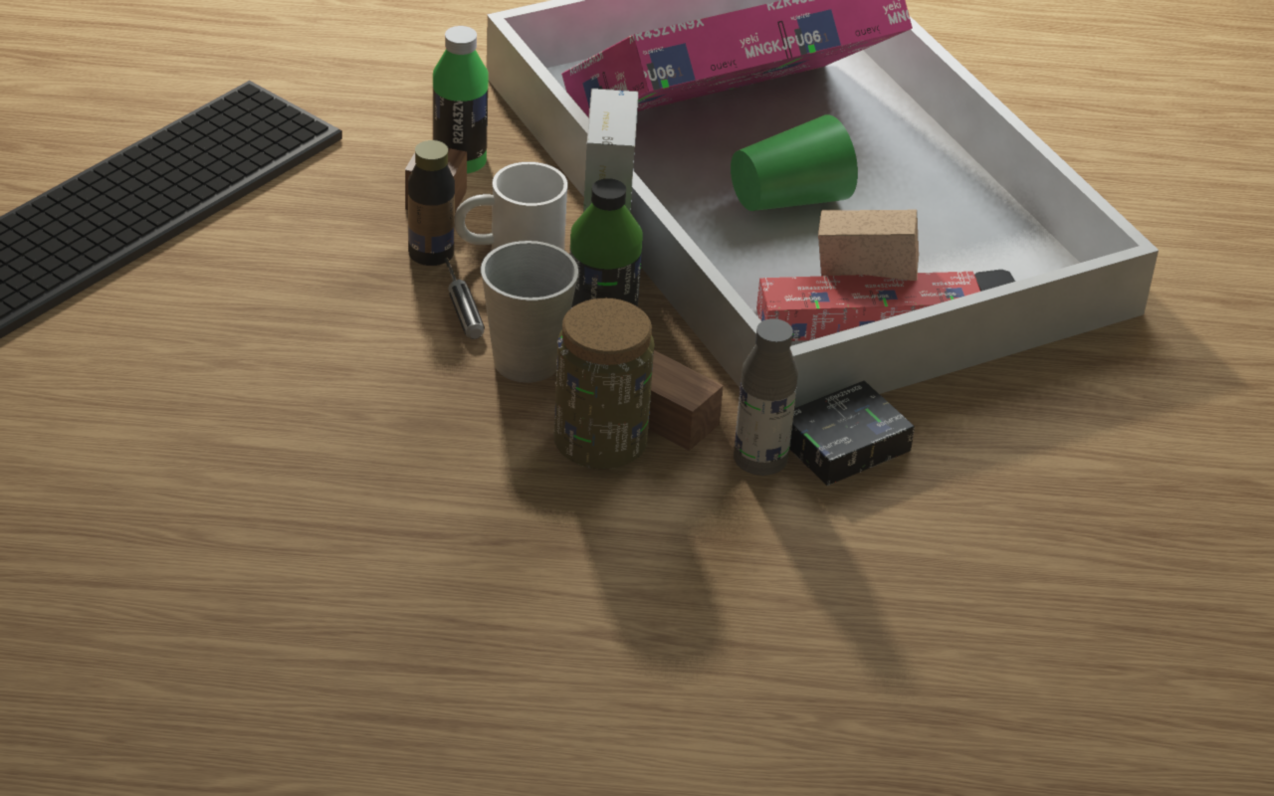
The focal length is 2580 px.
Guess how far the box at (736, 49) is from the lens. (in feet) A rough figure will do. Tell me briefly.

The camera is 8 ft from the box at (736, 49).

distance from camera to the bottle at (766, 401)? (in feet) A rough figure will do. Tell me briefly.

I'd estimate 7 ft.

Calculate the distance from the spot at (737, 274) to the cup at (528, 306). (in feet) A rough figure will do. Tell me briefly.

My estimate is 1 ft.

how far is it the spot at (34, 261) to the spot at (737, 58)
(in feet) A rough figure will do. Tell me briefly.

Estimated: 2 ft.

What's the depth of the spot at (34, 261) in this frame? (in feet) A rough figure will do. Tell me briefly.

Somewhere near 8 ft.

how far away is the spot at (1120, 234) from the camera in this shot
(in feet) A rough figure will do. Tell me briefly.

It's about 8 ft away.

